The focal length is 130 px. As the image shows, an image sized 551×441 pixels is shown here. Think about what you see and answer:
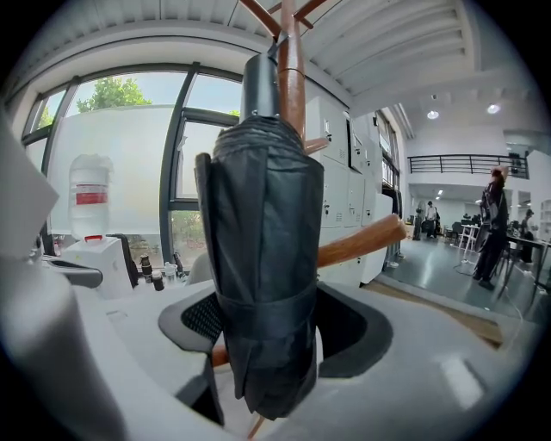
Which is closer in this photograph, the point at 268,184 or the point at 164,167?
the point at 268,184

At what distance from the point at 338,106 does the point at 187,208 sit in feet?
7.492

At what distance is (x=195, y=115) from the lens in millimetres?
888

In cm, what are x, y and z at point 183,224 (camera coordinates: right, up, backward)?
(-80.5, -5.2, -104.7)

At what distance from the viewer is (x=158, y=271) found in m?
0.801

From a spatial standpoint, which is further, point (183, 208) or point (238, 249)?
point (183, 208)

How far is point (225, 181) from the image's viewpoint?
0.060 metres

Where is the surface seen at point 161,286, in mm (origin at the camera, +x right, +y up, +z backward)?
(-882, -538, -775)

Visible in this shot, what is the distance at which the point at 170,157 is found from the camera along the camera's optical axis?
85.4 centimetres

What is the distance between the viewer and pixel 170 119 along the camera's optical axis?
78.9 centimetres

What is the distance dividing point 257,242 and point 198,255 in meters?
1.343

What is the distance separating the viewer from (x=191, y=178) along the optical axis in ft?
3.371

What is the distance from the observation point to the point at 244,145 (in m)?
0.056

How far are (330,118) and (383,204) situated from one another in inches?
43.82

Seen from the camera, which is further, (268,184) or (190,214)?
(190,214)

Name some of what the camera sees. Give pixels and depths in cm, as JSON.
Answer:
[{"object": "umbrella", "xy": [267, 259], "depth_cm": 6.2}]

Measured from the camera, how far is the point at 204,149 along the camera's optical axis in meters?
1.027

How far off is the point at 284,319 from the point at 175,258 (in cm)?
133.5
